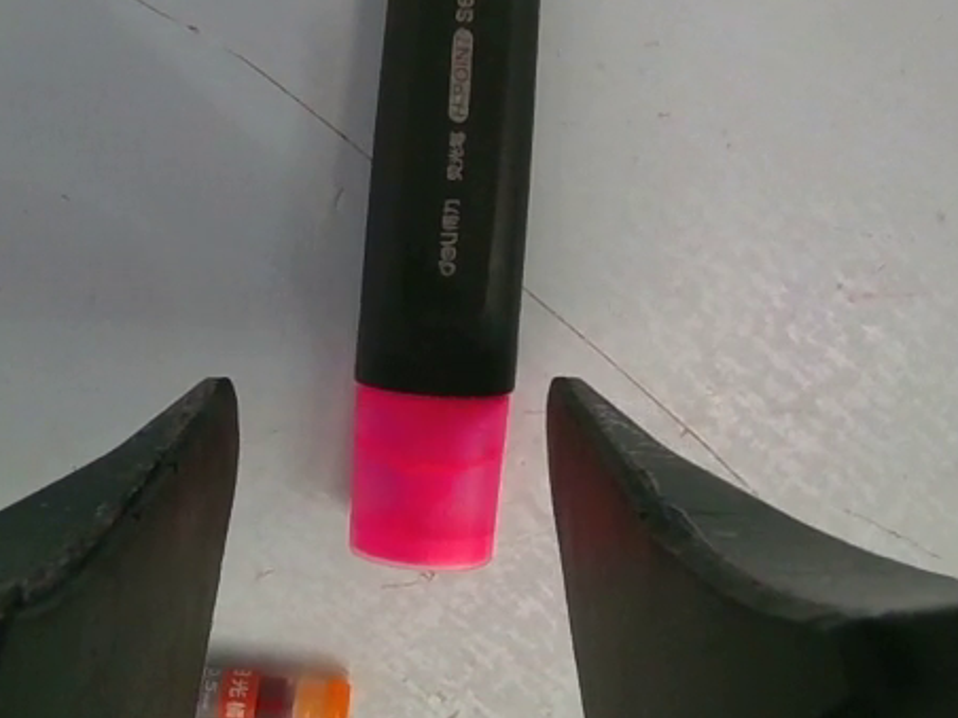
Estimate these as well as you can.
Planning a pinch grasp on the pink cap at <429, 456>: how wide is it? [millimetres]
Approx. 25 millimetres

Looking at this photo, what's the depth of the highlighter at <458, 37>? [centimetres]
Approx. 14.2 centimetres

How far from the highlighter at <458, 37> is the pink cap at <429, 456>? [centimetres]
Approx. 6.8 centimetres

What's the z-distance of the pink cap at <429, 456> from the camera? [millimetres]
Approx. 153 millimetres

